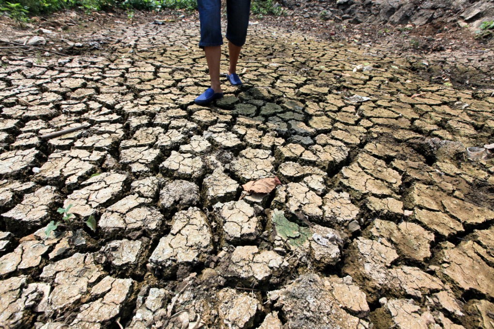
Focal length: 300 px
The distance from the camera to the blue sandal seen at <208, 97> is one hundred ninety-six centimetres.
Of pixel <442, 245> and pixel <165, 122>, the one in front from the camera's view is pixel <442, 245>.
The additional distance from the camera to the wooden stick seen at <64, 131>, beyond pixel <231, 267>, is fifty-one centimetres.
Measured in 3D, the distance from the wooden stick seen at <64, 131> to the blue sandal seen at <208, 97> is eighty-six centimetres.
